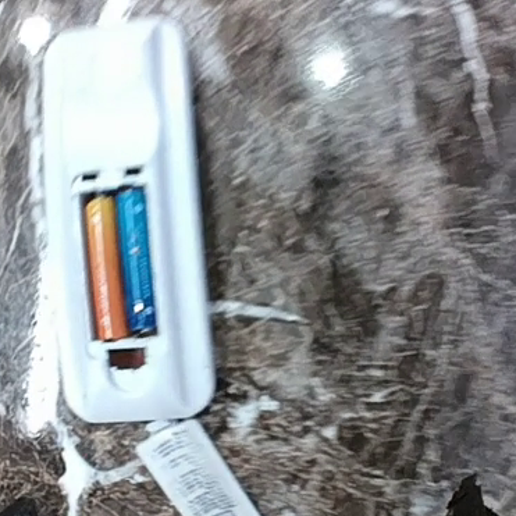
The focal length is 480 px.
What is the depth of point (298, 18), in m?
0.15
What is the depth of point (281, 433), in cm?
16.1
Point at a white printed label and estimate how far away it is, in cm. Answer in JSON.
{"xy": [181, 459], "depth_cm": 15.4}
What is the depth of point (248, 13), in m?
0.15
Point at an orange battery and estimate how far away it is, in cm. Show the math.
Position in the image: (105, 264)
Edge pixels: (97, 198), (112, 339)
Apparent size = √((112 - 97)² + (339 - 198)²) = 142 px
Physical size ≈ 4.3 cm
Distance = focal length · physical size / apparent size = 480 · 4.3 / 142 = 14.5 cm
